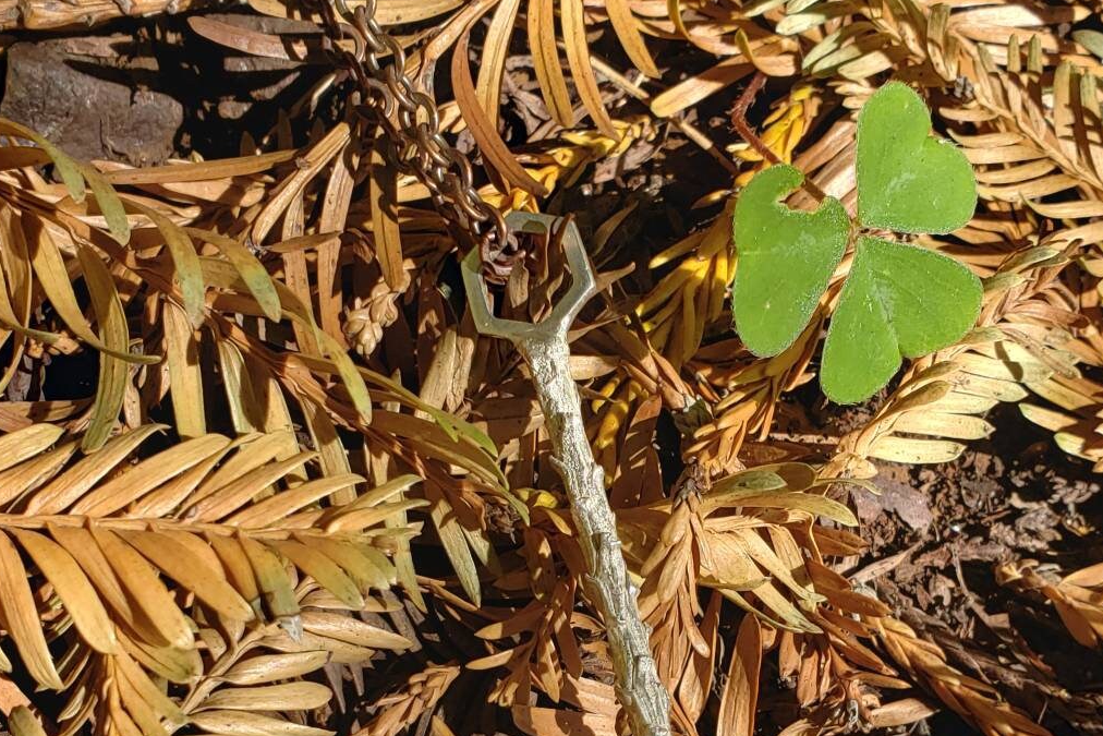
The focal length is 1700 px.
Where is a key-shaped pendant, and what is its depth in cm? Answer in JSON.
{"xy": [606, 564], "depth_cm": 16.1}
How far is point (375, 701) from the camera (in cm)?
18.4
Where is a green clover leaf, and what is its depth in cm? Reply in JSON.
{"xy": [882, 267], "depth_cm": 17.1}
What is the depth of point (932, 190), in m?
0.170
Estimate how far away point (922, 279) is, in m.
0.169
